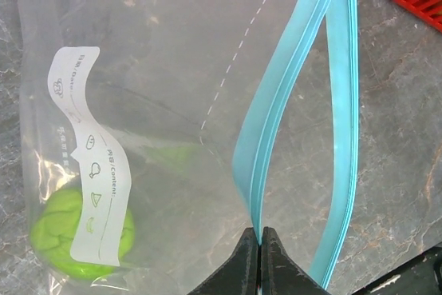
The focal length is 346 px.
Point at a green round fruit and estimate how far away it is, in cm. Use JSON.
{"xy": [65, 236], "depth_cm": 28.1}
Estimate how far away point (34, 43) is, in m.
0.281
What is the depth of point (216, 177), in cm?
33.4
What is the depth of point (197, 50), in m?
0.328
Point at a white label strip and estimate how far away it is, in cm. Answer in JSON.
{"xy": [92, 156], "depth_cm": 29.3}
